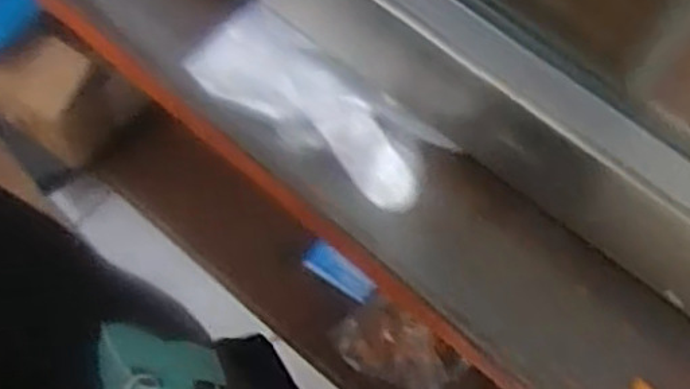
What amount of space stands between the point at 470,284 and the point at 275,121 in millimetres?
204

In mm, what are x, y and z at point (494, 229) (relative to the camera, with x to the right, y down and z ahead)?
(113, 26, 637)

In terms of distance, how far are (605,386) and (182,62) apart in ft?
1.390

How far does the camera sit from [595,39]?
0.507 m

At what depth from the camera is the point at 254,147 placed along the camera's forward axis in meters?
0.684

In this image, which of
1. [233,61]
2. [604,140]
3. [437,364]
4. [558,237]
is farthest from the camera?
[437,364]

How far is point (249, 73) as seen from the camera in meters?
0.698

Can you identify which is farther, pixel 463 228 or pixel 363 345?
pixel 363 345

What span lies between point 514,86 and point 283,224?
0.920 meters

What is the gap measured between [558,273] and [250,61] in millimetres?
303

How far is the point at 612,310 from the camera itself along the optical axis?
1.999 ft

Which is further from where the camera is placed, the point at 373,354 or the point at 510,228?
the point at 373,354

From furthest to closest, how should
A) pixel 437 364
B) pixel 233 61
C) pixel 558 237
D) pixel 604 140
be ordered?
pixel 437 364 → pixel 233 61 → pixel 558 237 → pixel 604 140

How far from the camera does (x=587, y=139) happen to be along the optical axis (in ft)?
1.700

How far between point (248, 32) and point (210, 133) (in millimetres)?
93

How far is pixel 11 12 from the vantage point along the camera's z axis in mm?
1295

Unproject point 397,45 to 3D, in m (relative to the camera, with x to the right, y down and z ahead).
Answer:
(0.042, -0.119, 0.666)

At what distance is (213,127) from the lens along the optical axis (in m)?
0.697

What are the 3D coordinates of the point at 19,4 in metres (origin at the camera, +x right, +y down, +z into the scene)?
(-0.498, -0.290, 1.283)

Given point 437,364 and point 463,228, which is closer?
point 463,228

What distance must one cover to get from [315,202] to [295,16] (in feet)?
0.533

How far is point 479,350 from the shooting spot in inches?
24.89

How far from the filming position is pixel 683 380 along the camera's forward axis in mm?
605
